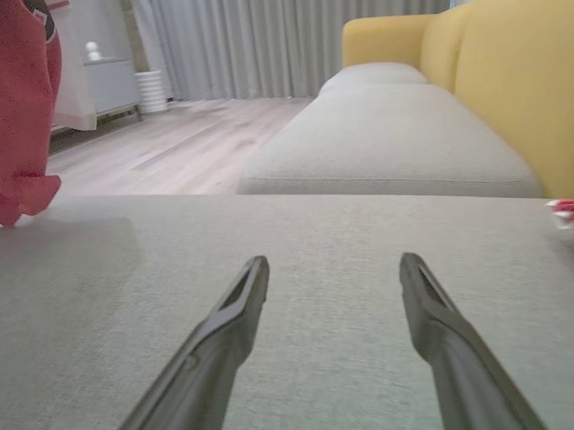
### What's the distance from my viewpoint to point <526, 92> in cm?
63.3cm

### If I drew a straight line from point <538, 178> to point <111, 289>, how long would it be in cm?
66.1cm

### Checking: how far is point <538, 178> from my camera right now in cm?
53.8cm

### dist point <120, 318> to point <526, 92> in cm?
80.4cm

### dist point <203, 88> to point <379, 315> in cm?
404.7cm

### I need to know: is point <379, 315> over 40cm from the camera? Write 1 for yes and 0 for no.
0

